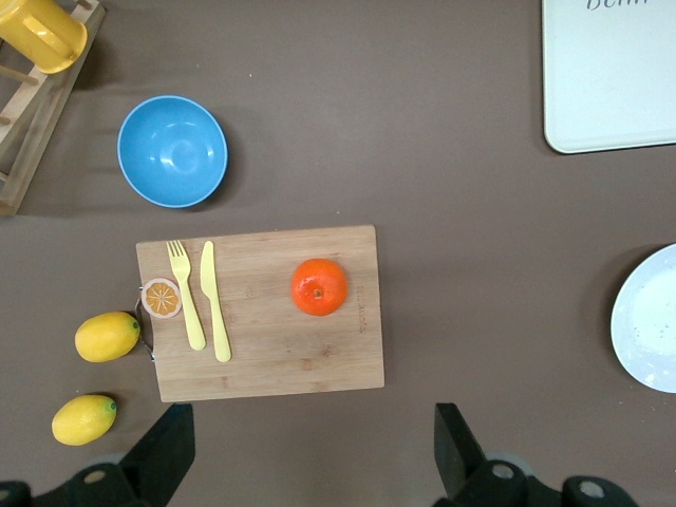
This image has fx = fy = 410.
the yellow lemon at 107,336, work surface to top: 5.4 centimetres
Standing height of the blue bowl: 4.9 centimetres
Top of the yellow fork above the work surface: 1.8 centimetres
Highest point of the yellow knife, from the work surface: 1.8 centimetres
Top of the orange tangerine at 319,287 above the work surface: 6.9 centimetres
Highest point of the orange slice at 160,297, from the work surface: 1.6 centimetres
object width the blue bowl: 13.3 centimetres
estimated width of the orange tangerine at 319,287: 7.0 centimetres
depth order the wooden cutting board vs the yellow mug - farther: the wooden cutting board
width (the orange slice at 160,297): 5.5 centimetres
